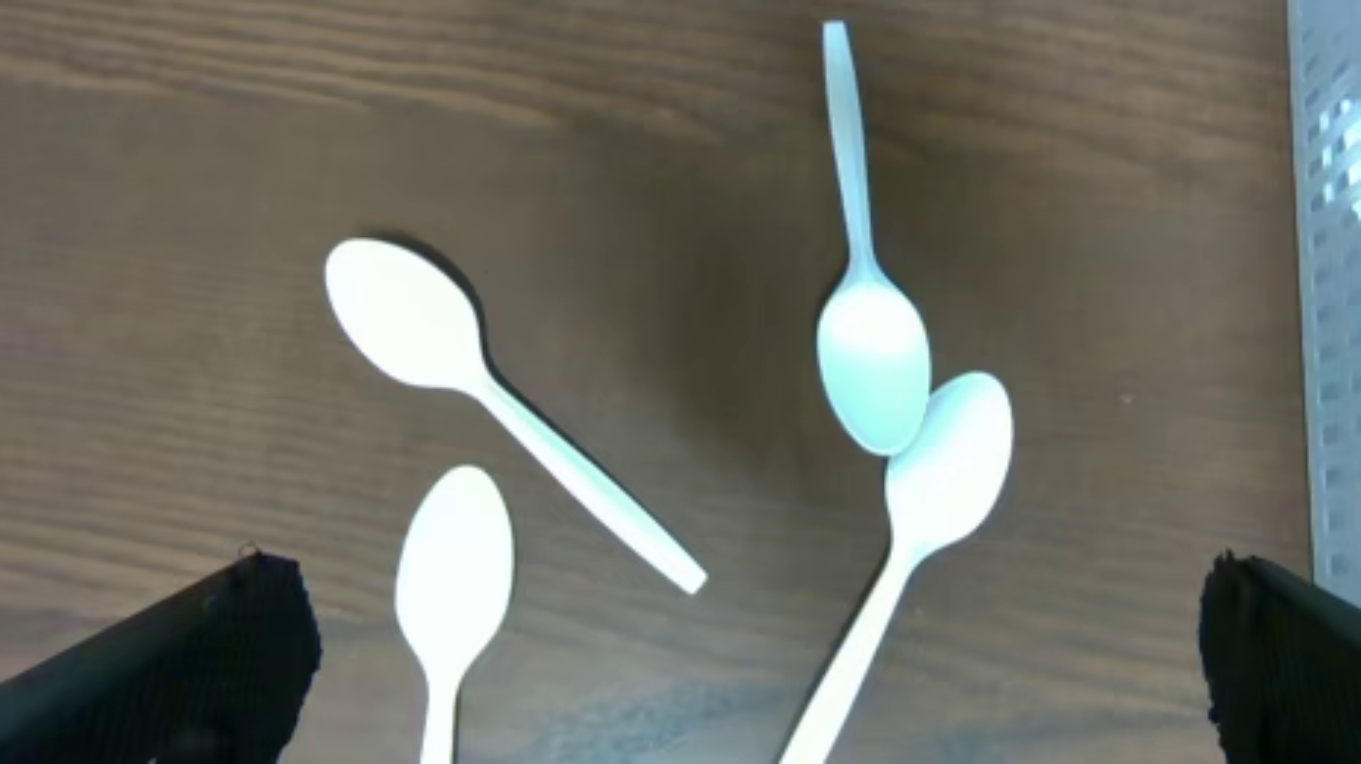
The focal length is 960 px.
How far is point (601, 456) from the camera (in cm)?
32.1
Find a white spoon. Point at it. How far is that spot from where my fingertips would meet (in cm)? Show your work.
Where the fingertips would meet: at (736, 610), depth ≈ 9.5 cm
White spoon: at (460, 545), depth ≈ 31.2 cm
Ahead = object depth - fingertip depth = 31.2 - 9.5 = 21.7 cm
Right of the fingertips ≈ -9.3 cm
Down from the fingertips ≈ 5.6 cm
Distance = √(ahead² + right² + down²) = √(21.7² + (-9.3)² + 5.6²) = 24.3 cm
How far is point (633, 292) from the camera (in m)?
0.34
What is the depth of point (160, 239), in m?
0.35
